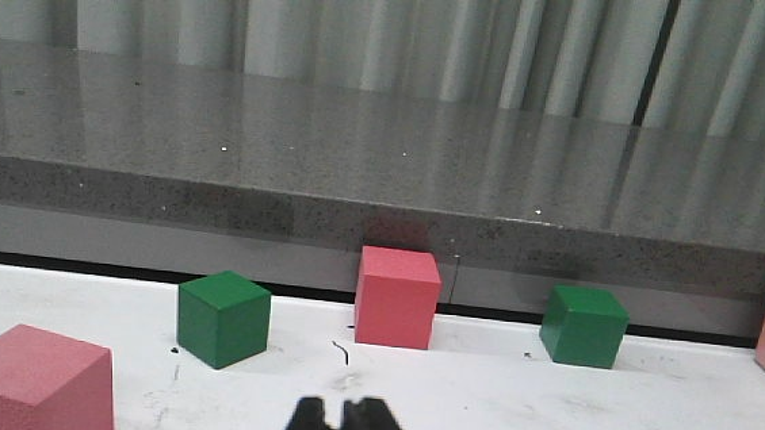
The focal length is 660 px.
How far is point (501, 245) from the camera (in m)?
0.56
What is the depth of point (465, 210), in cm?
56.3
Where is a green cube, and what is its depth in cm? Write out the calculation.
Pixel: (224, 318)
Edges: (223, 272), (223, 367)
Size in the image = 367 − 272 = 95 px
True size ≈ 7.1 cm
Distance = focal length × true size / size in the image = 660 × 7.1 / 95 = 49.3 cm
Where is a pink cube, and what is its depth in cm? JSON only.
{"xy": [23, 407], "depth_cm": 31.5}
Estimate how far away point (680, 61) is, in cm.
113.5
